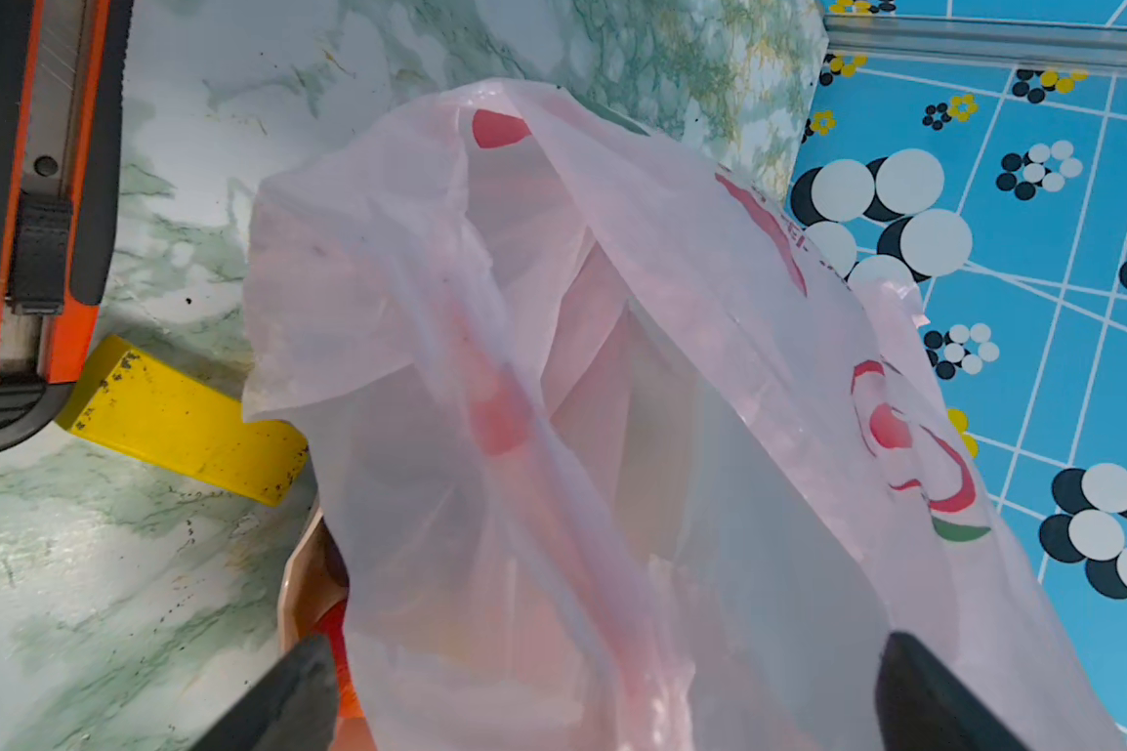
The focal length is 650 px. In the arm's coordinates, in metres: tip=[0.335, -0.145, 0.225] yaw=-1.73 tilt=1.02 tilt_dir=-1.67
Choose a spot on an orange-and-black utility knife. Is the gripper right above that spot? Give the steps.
Orange-and-black utility knife: at (0, 326)
Spot straight below the gripper: (11, 324)
Error right in the picture ≈ -0.003 m
Error up in the picture ≈ 0.001 m
Picture right, in the arm's axes = (cos(yaw), sin(yaw)) = (cos(-1.73), sin(-1.73)) = (-0.159, -0.987)
Picture up, in the arm's axes = (-sin(yaw), cos(yaw)) = (0.987, -0.159)
Move = error right × picture right + error up × picture up = -0.003 × (-0.159, -0.987) + 0.001 × (0.987, -0.159) = (0.001, 0.003) m
New position = tip + move = (0.335, -0.145) + (0.001, 0.003) = (0.336, -0.142) m
Distance to move = √(0.001² + 0.003²) = 0.003 m
Lined up (within 0.02 m)? 0.003 < 0.02, so yes
